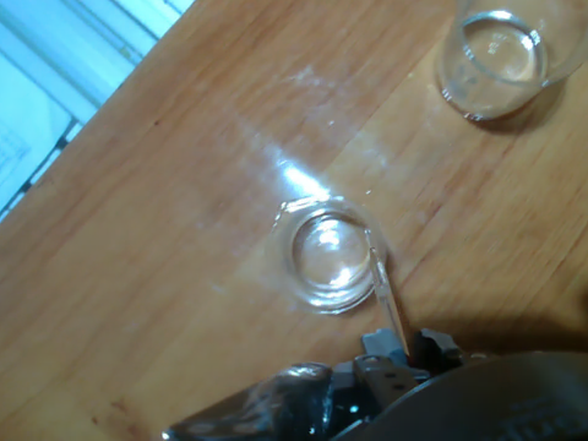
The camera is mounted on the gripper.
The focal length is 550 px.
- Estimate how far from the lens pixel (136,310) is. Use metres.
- That's 0.401 metres.
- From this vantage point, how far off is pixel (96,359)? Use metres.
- It's about 0.403 metres away.
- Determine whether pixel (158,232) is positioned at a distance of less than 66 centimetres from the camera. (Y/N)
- Y
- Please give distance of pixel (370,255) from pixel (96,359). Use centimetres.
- About 21.0 centimetres, straight-line.
